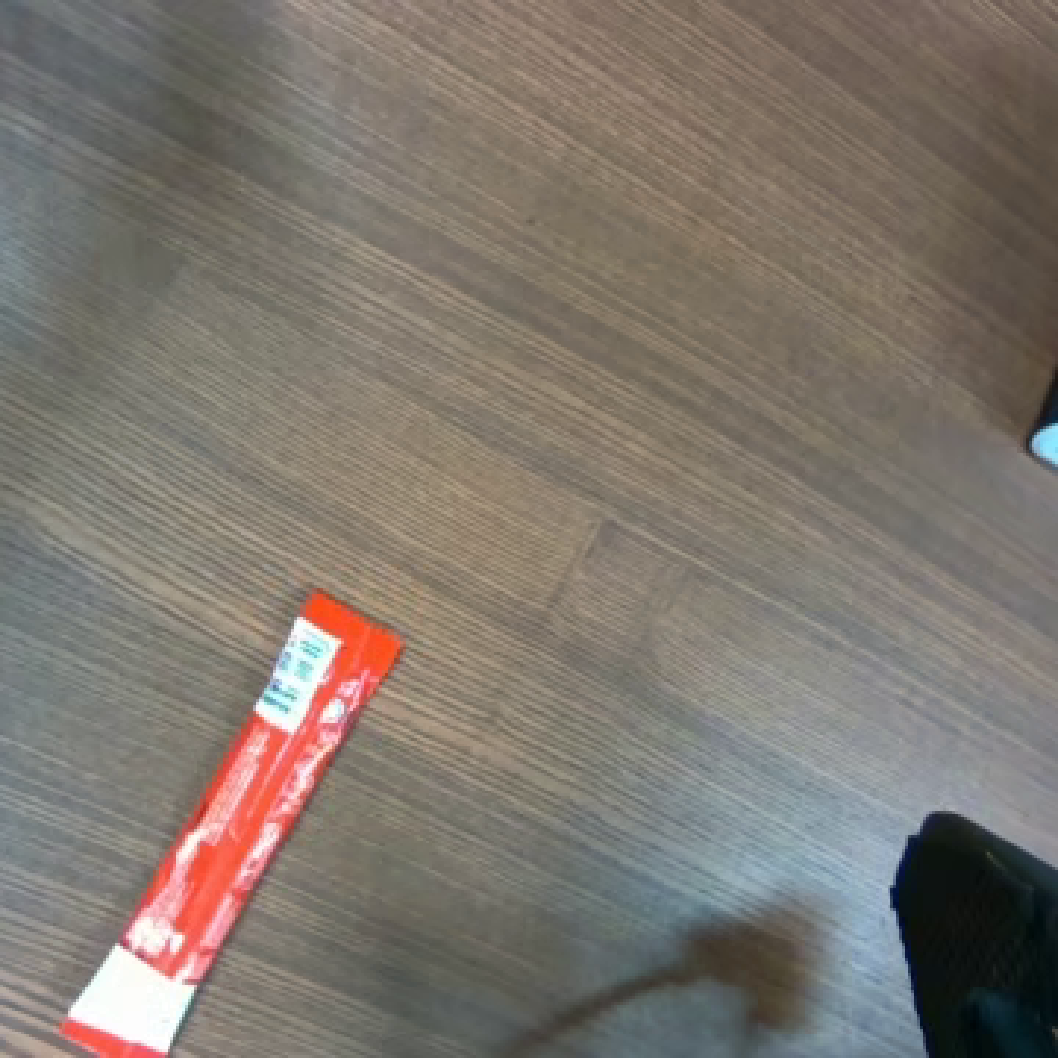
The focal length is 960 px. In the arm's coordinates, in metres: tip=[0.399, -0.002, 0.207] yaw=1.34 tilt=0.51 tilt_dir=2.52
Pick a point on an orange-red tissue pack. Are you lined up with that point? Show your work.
Orange-red tissue pack: at (342, 650)
Where the gripper would land: (282, 642)
Gap right in the image ≈ 0.019 m
Gap up in the image ≈ -0.004 m
Image right, in the arm's axes = (cos(yaw), sin(yaw)) = (cos(1.34), sin(1.34)) = (0.229, 0.973)
Image up, in the arm's axes = (-sin(yaw), cos(yaw)) = (-0.973, 0.229)
Move = gap right × image right + gap up × image up = 0.019 × (0.229, 0.973) + (-0.004) × (-0.973, 0.229) = (0.008, 0.018) m
New position = tip + move = (0.399, -0.002) + (0.008, 0.018) = (0.407, 0.016) m
Distance to move = √(0.008² + 0.018²) = 0.01970 m
Lined up (within 0.02 m)? 0.01970 < 0.02, so yes
